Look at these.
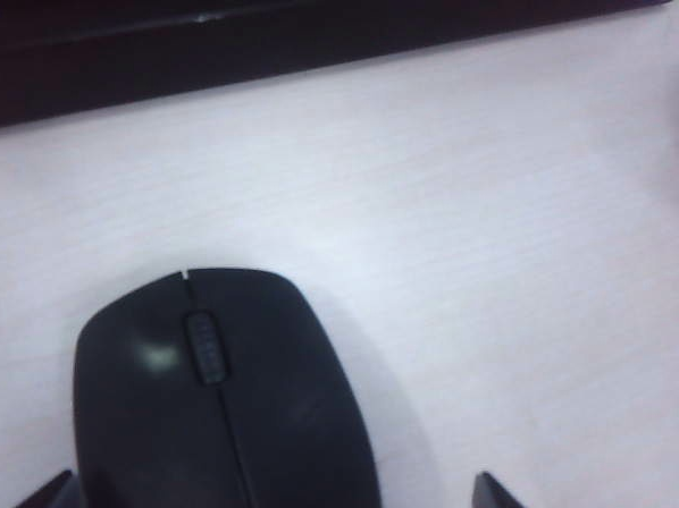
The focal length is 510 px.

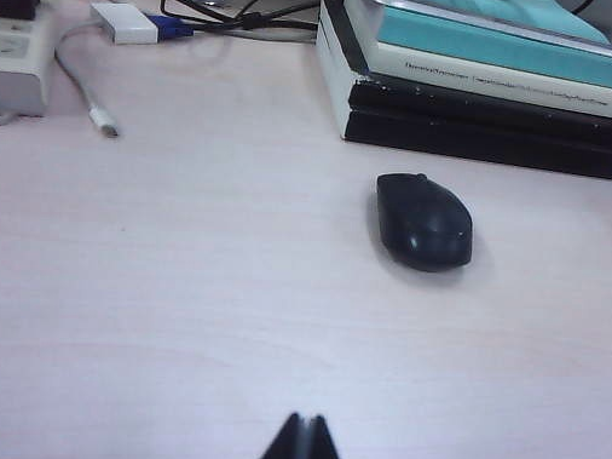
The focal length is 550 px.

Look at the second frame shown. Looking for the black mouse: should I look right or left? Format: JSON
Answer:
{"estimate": "right"}
